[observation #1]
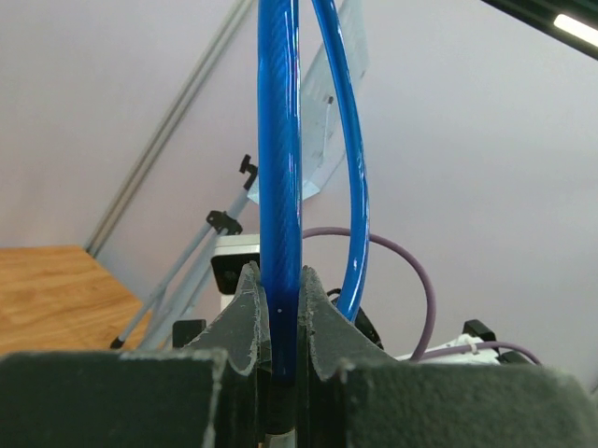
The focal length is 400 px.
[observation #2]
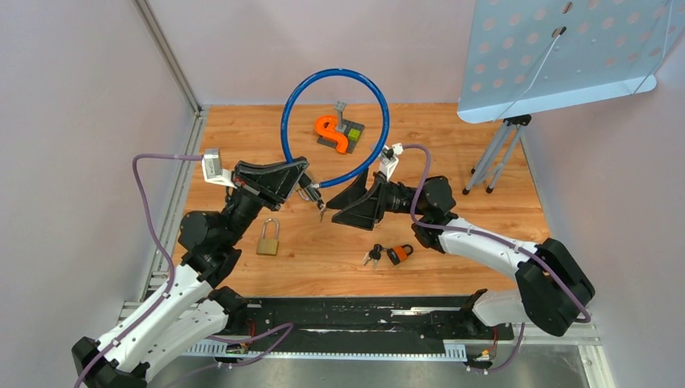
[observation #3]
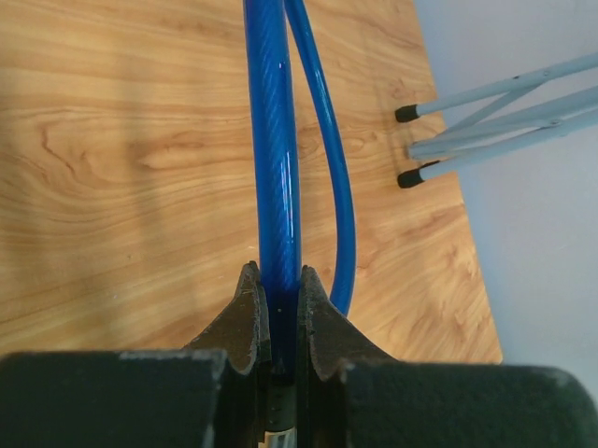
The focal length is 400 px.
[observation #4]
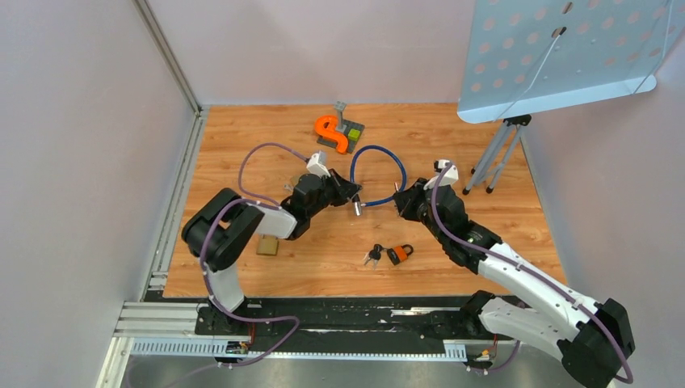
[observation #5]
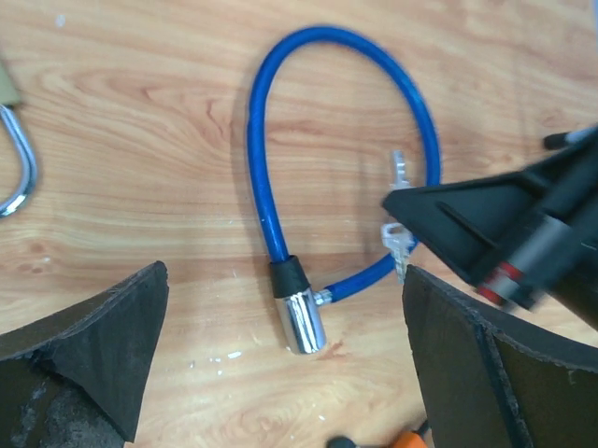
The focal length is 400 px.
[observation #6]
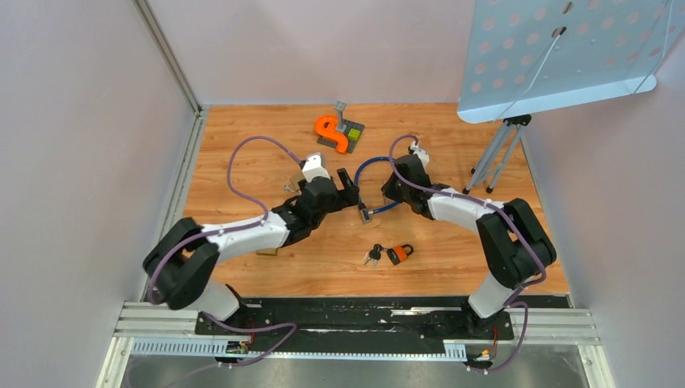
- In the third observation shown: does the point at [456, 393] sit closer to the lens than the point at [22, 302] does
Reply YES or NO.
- YES
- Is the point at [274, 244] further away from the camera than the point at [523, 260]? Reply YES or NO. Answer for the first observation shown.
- NO
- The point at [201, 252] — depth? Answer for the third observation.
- The depth is 226 millimeters.
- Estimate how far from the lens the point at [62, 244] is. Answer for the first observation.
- 915 millimeters or so.
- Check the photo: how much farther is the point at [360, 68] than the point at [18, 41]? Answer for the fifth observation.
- Roughly 127 millimeters.
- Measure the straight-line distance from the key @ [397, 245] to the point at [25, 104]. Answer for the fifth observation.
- Roughly 238 millimeters.
